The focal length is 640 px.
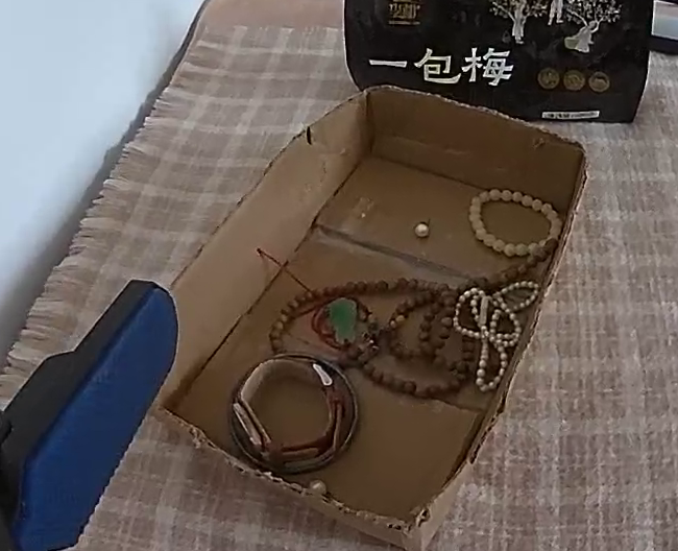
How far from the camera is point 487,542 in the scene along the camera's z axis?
0.973 ft

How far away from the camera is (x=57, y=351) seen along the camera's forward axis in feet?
1.278

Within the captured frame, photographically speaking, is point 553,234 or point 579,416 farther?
point 553,234

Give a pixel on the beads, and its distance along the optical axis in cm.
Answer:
[417, 328], 37.3 cm

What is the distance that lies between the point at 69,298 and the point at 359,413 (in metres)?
0.210

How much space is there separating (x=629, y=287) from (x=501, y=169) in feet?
0.387

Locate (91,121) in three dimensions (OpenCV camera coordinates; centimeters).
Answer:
(-20.4, -11.4, 48.6)

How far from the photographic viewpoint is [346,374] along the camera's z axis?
14.18 inches

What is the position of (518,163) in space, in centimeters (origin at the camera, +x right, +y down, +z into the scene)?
(11.8, -7.2, 40.6)

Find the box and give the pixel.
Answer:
[219, 243]

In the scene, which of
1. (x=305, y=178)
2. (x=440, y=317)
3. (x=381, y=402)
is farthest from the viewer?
(x=305, y=178)

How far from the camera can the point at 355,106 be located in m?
0.429

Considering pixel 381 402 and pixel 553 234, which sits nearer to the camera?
pixel 381 402

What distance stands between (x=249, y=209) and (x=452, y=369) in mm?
147

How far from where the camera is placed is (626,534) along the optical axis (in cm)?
28.3

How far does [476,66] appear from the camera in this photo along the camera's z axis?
0.464 m

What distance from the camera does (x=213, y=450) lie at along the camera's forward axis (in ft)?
0.908

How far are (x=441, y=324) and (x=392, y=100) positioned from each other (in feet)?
0.534

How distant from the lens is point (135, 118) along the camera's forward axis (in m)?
0.548
